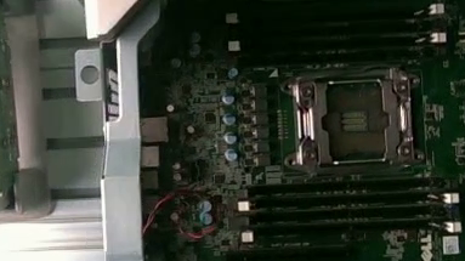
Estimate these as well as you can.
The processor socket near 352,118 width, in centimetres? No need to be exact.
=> 9
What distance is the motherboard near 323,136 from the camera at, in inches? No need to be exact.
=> 14
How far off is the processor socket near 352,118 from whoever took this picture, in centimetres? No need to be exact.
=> 35
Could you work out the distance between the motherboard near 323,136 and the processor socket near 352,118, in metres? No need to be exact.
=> 0.03
